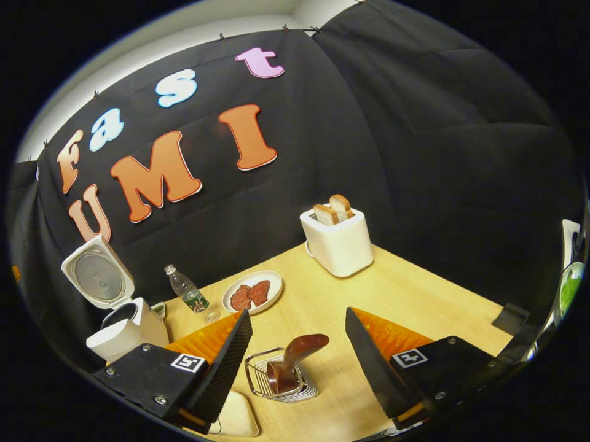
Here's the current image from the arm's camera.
Tell me: point x=225, y=290 or point x=313, y=182, which is nearer the camera? Answer: Point x=225, y=290, by the look of it.
How far away from the viewer does point x=150, y=331 sit? I need it in centimetres. Answer: Looks like 30.6 centimetres.
Would you say point x=286, y=151 or point x=400, y=316 is farther from the camera? Answer: Probably point x=286, y=151.
What's the depth to point x=384, y=313? I need it in centimetres. Answer: I'd estimate 31.0 centimetres.
